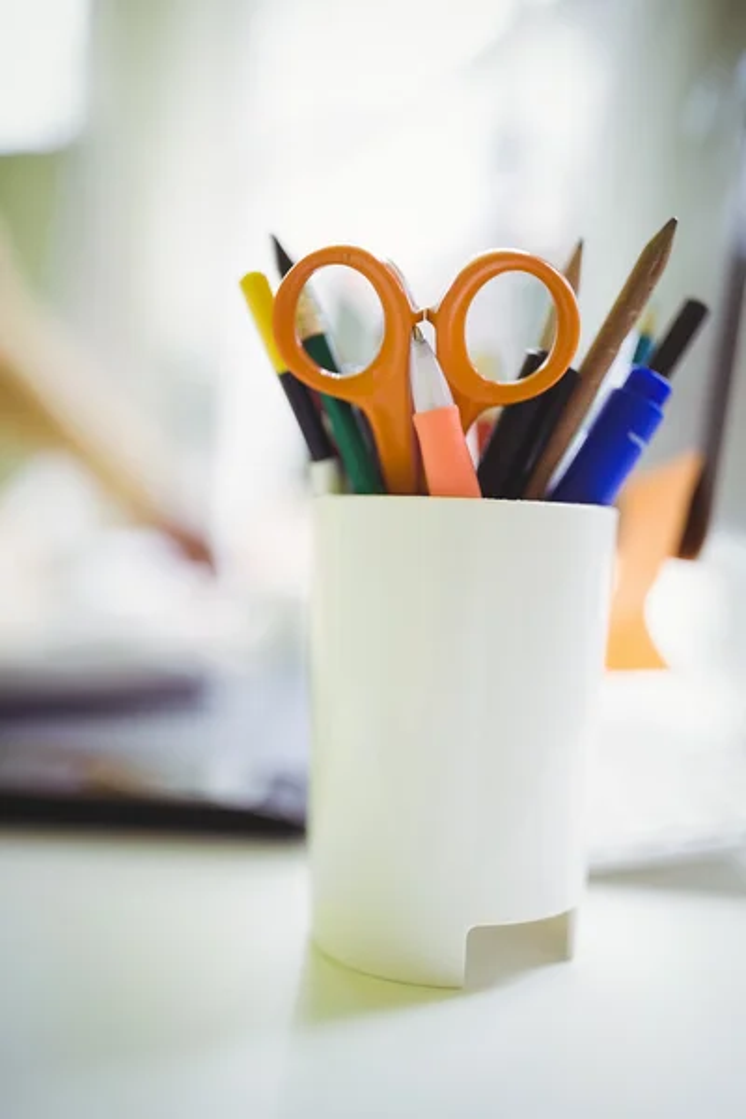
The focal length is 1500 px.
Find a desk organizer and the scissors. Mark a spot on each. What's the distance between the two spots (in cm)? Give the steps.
Desk organizer: at (452, 724), depth ≈ 36.2 cm
Scissors: at (396, 345), depth ≈ 35.7 cm
Difference in the image plane ≈ 9.2 cm
Depth difference = 36.2 - 35.7 = 0.5 cm
Total distance = √(difference in the image plane² + depth difference²) = √(9.2² + 0.5²) = 9.2 cm
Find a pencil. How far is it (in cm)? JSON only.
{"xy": [603, 353], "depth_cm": 36.1}
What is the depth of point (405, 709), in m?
0.365
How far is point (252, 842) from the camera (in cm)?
46.6
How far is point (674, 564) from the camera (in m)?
0.496
